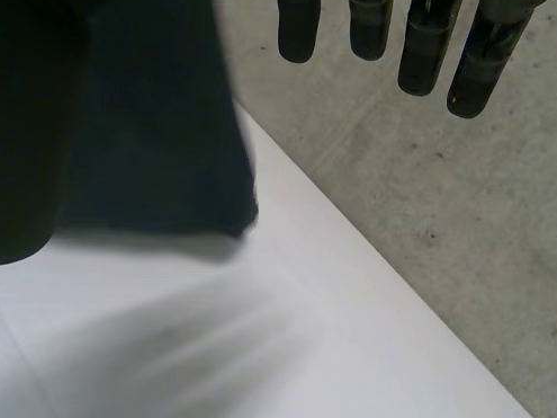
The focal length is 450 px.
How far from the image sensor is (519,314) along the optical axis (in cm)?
60.1

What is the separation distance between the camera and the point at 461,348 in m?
0.616

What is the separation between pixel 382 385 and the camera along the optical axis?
448 mm

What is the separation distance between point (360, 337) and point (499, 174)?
305 mm

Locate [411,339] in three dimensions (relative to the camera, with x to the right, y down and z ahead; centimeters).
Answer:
(16.6, 16.4, 55.0)

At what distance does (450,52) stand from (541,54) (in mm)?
113

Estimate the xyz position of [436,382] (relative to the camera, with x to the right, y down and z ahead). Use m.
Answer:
(0.185, 0.203, 0.513)

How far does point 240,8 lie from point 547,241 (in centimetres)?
61.5

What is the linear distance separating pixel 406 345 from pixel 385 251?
182mm

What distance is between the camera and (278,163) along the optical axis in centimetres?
69.8

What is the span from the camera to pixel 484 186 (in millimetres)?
613

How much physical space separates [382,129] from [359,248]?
0.186m

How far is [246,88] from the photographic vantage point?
78.9cm

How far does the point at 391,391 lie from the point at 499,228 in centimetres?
29.4

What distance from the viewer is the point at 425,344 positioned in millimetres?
568

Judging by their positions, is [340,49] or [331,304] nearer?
[331,304]

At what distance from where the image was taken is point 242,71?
79.2 cm

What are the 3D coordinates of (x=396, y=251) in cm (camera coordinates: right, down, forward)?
(18.1, 6.6, 67.9)

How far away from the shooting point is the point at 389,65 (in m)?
0.665
